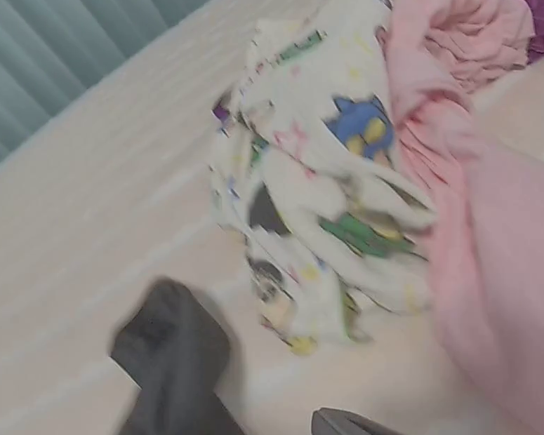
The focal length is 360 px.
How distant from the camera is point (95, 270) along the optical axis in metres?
0.319

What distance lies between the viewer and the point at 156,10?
1.203m

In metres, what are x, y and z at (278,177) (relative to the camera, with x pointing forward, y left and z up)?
(0.198, -0.004, 0.021)

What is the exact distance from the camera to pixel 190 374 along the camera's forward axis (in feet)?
0.585

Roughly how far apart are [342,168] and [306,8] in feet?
1.594

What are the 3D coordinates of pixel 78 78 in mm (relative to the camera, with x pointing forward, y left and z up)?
(1167, 682, 538)

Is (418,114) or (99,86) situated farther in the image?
(99,86)

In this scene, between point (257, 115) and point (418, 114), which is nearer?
point (418, 114)

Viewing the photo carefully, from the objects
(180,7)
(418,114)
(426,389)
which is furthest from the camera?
(180,7)

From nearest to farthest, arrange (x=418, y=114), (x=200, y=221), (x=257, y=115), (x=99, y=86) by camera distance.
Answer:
1. (x=418, y=114)
2. (x=257, y=115)
3. (x=200, y=221)
4. (x=99, y=86)

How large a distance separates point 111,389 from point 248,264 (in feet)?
0.435

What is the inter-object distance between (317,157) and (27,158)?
2.736 ft

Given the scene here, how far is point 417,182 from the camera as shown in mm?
190

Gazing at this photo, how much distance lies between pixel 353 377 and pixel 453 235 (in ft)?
0.273

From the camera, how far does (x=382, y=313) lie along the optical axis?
198 mm

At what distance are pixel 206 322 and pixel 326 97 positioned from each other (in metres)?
0.142

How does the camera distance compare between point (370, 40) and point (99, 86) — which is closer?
point (370, 40)

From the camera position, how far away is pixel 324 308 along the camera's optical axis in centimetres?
18.6

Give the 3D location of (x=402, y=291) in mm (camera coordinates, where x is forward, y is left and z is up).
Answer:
(182, -65, -35)

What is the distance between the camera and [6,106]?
1066 millimetres

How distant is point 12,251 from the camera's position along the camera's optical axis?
0.427m

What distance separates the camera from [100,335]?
0.850 ft

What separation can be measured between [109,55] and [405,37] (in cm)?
126.5
